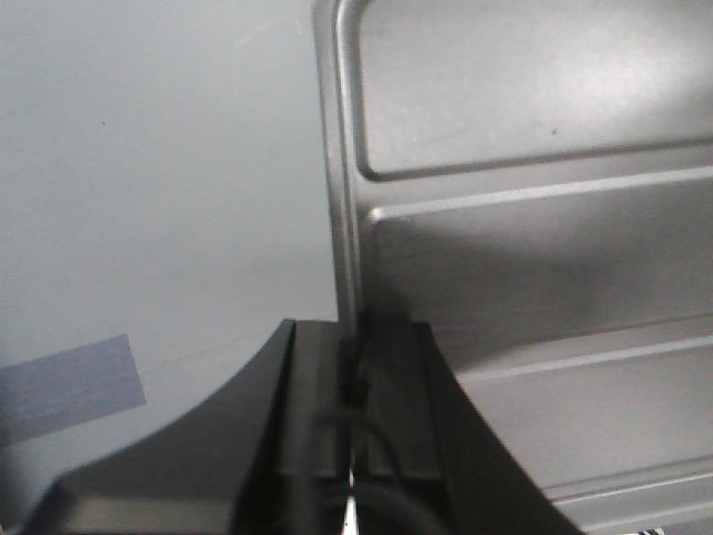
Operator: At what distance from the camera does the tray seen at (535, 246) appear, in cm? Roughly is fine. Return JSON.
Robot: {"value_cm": 12}
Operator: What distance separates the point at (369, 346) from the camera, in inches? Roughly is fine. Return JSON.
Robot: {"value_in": 4}
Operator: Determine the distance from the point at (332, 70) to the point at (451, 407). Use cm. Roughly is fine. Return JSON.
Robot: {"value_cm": 6}
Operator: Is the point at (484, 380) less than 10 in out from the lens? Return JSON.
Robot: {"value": true}
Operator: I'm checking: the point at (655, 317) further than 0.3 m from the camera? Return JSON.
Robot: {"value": false}
